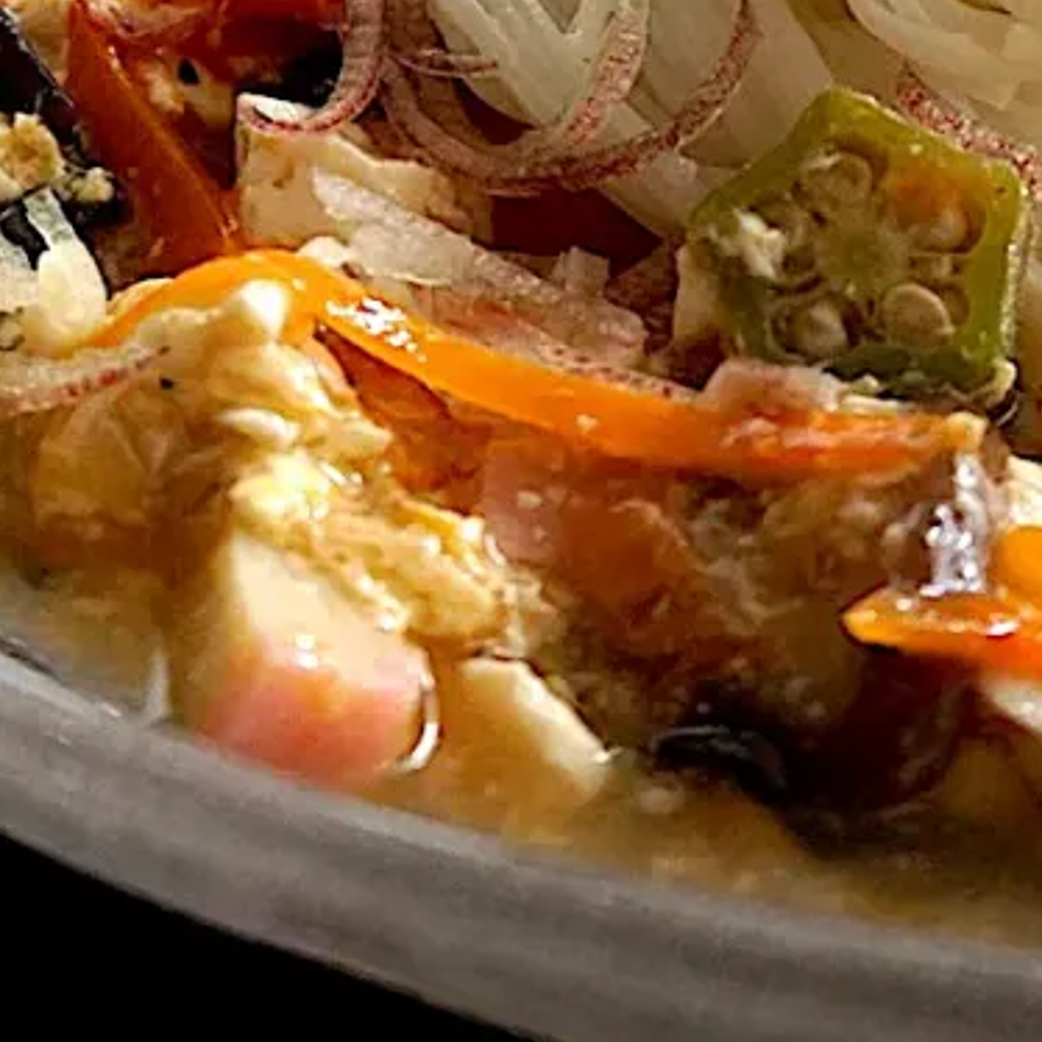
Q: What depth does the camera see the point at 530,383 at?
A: Estimated at 11.4 inches.
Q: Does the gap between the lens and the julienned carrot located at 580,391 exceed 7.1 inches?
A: yep
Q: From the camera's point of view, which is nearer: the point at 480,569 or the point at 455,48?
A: I'd say the point at 480,569.
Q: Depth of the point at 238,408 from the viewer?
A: Maybe 11.3 inches.
